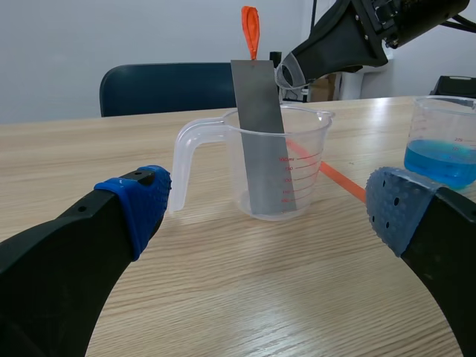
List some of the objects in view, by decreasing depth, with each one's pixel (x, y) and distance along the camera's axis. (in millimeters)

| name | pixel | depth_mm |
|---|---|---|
| cardboard box | [323, 89] | 2575 |
| dark blue chair | [128, 89] | 685 |
| orange strap | [358, 192] | 318 |
| blue liquid | [454, 165] | 306 |
| clear plastic measuring cup | [441, 147] | 306 |
| orange strap | [250, 16] | 293 |
| gray metal strip | [256, 97] | 282 |
| clear plastic measuring cup | [274, 175] | 229 |

